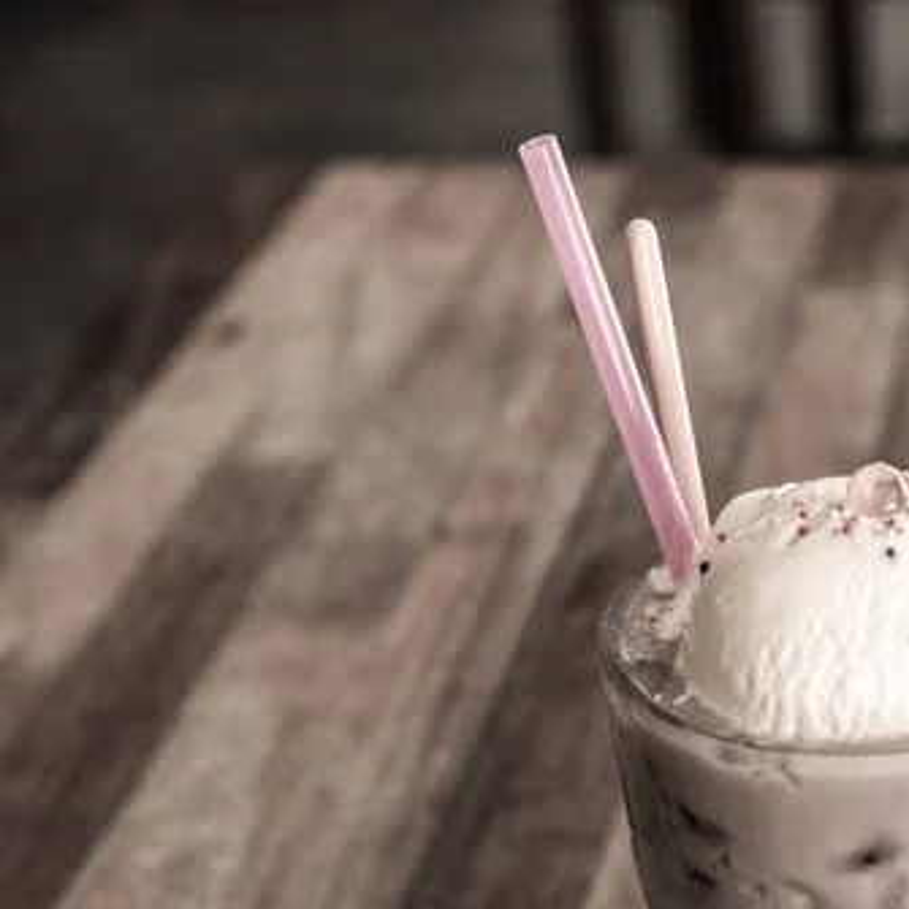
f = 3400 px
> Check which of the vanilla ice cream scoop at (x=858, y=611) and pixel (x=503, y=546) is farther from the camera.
Between the vanilla ice cream scoop at (x=858, y=611) and pixel (x=503, y=546), the more distant from the lens is pixel (x=503, y=546).
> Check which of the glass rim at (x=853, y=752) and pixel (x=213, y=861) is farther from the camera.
Between the glass rim at (x=853, y=752) and pixel (x=213, y=861), the more distant from the lens is pixel (x=213, y=861).
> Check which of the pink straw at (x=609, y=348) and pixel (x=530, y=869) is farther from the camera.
Between the pink straw at (x=609, y=348) and pixel (x=530, y=869), the more distant from the lens is pixel (x=530, y=869).
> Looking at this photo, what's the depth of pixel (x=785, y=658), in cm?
The range from the camera to pixel (x=785, y=658) is 56.4cm.
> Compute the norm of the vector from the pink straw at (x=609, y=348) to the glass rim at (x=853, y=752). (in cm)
The segment joining the pink straw at (x=609, y=348) and the glass rim at (x=853, y=752) has a length of 8.9cm.
